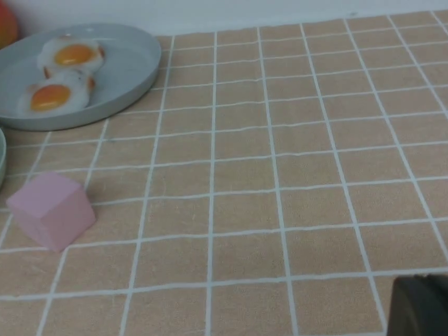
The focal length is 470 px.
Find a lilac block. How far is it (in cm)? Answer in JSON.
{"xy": [48, 205], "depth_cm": 29.9}
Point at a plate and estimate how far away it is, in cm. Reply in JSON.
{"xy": [4, 75], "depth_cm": 48.9}
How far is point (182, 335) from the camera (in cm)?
26.2
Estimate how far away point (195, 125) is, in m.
0.409
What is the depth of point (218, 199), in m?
0.338
